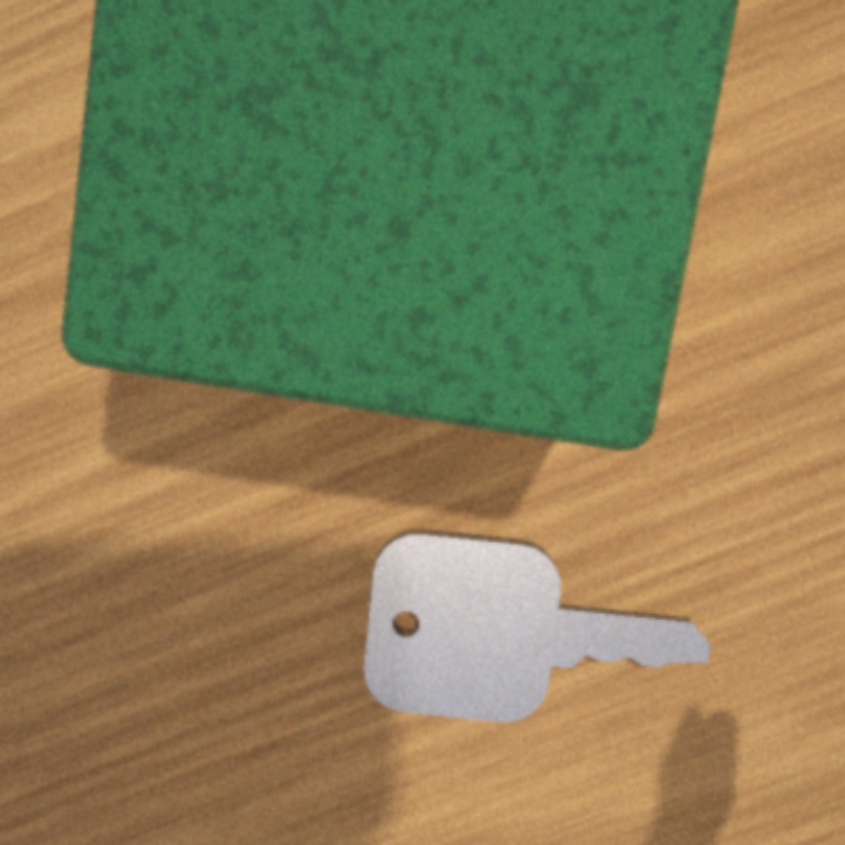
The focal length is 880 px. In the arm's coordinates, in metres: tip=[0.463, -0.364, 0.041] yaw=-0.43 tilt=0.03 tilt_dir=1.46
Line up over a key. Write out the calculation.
Key: pixel (493, 626)
Spot straight below the gripper: (428, 639)
Gap right in the image ≈ 0.009 m
Gap up in the image ≈ 0.002 m
Image right, in the arm's axes = (cos(yaw), sin(yaw)) = (cos(-0.43), sin(-0.43)) = (0.909, -0.417)
Image up, in the arm's axes = (-sin(yaw), cos(yaw)) = (0.417, 0.909)
Move = gap right × image right + gap up × image up = 0.009 × (0.909, -0.417) + 0.002 × (0.417, 0.909) = (0.009, -0.002) m
New position = tip + move = (0.463, -0.364) + (0.009, -0.002) = (0.472, -0.366) m
Length of the move = √(0.009² + (-0.002)²) = 0.009 m
Lined up already (within 0.02 m)? 0.009 < 0.02, so yes
